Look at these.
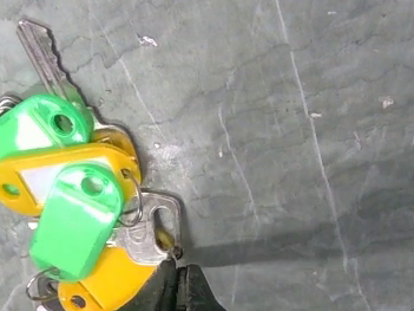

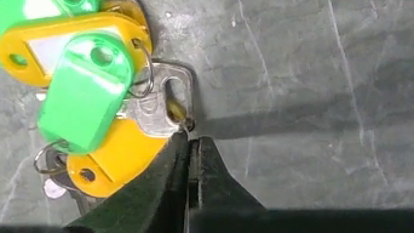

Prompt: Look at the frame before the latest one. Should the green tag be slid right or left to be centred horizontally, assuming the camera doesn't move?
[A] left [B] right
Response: [B] right

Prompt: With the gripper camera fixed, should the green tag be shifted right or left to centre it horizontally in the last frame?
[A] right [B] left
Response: [A] right

